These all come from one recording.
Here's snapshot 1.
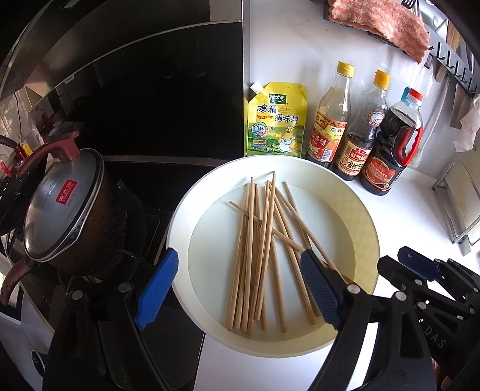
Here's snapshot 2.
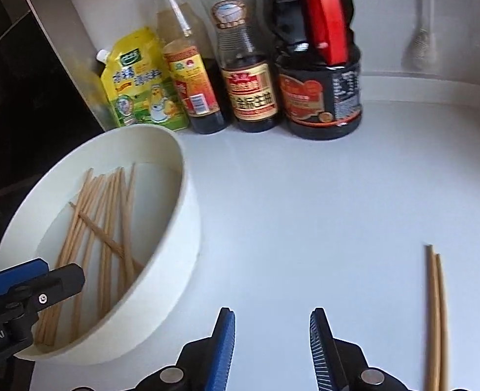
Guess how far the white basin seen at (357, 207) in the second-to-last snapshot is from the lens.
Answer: about 24.9cm
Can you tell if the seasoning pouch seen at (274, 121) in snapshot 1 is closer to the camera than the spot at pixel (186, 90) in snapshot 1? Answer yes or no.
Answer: no
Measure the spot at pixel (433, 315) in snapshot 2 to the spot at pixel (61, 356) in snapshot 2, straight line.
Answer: about 29.5cm
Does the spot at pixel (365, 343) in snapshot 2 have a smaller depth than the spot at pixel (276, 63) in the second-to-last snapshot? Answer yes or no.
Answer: yes
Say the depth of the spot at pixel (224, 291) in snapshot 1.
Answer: about 22.3cm
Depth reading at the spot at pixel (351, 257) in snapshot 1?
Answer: about 24.3cm
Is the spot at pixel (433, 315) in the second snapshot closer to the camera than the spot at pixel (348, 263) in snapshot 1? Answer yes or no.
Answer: yes
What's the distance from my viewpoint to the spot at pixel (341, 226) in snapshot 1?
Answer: about 27.9cm
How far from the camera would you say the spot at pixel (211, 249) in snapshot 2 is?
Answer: about 29.9cm
